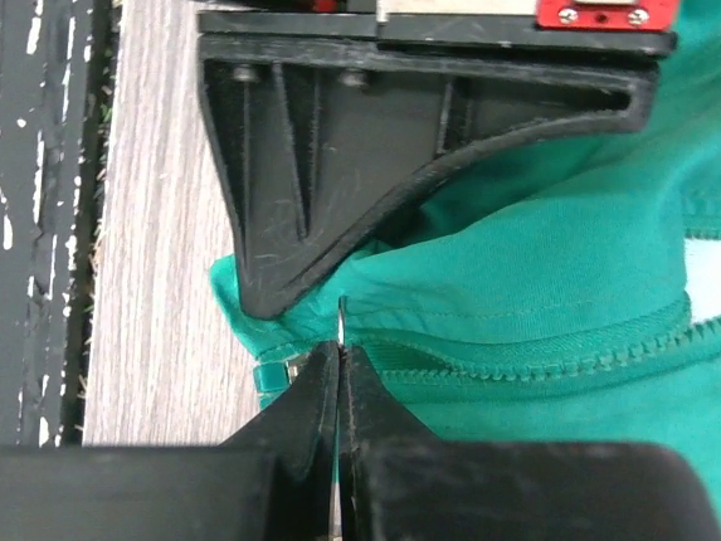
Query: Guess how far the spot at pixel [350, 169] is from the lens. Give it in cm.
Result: approx. 13.6 cm
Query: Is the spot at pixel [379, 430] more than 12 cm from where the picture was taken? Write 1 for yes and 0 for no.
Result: 0
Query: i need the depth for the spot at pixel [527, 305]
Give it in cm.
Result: approx. 18.7 cm
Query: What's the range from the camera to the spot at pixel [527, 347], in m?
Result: approx. 0.189 m
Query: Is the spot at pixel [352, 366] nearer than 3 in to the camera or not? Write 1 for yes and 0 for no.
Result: 0
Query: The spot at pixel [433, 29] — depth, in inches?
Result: approx. 3.8 in
